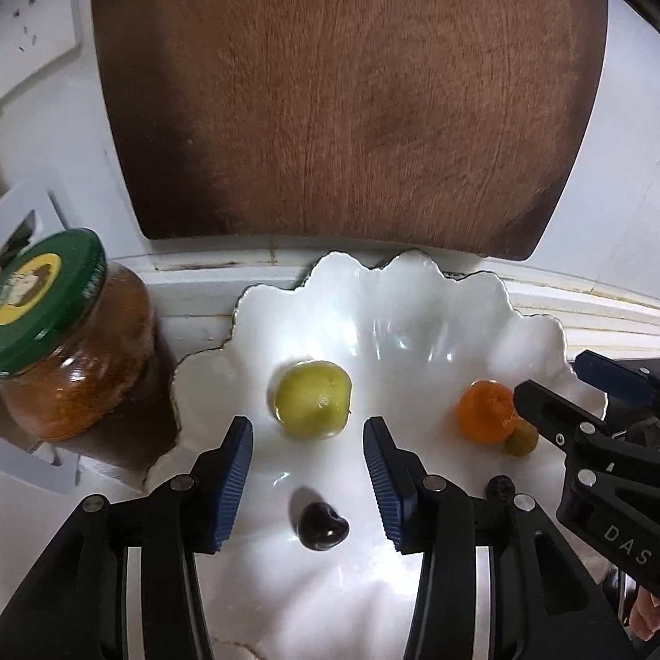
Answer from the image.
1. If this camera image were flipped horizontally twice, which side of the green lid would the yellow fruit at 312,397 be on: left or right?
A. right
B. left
A. right
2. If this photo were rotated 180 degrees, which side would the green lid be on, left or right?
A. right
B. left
A. right
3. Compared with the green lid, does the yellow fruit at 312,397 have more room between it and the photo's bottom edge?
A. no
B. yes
A. no
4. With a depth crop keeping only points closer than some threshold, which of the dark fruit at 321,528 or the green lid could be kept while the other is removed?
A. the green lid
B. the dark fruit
A. the green lid
